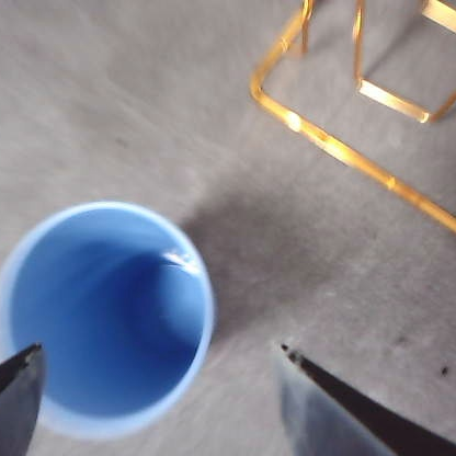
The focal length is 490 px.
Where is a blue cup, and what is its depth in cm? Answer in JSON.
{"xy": [104, 284], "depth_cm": 25.9}
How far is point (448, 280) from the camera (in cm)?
25.3
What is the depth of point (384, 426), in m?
0.09
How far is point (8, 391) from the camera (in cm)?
10.2
